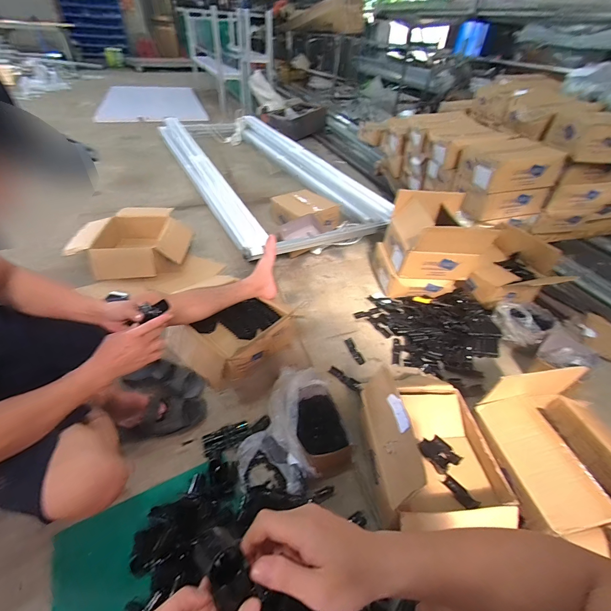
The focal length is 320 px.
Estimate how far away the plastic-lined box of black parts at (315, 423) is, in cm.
92.9
